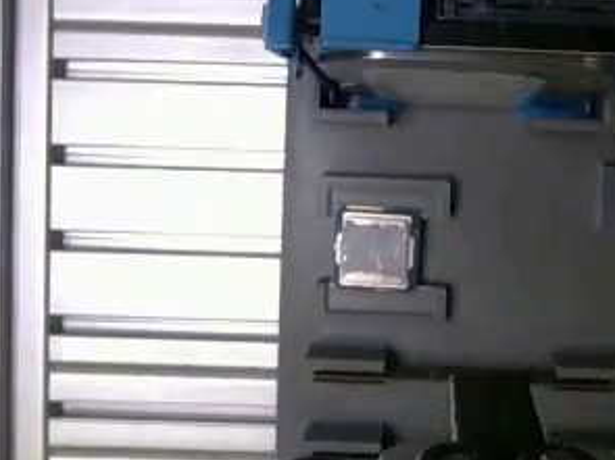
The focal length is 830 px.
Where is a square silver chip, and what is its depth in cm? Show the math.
Position in the image: (376, 240)
Endpoints: (334, 247), (415, 251)
Size in the image = sqrt((415 - 334)^2 + (251 - 247)^2) = 81 px
Real size: about 3.5 cm
Depth = focal length * real size / size in the image = 830 * 3.5 / 81 = 35.9 cm
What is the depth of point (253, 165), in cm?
37.7
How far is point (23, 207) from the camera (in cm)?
37.5
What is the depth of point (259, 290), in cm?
37.9
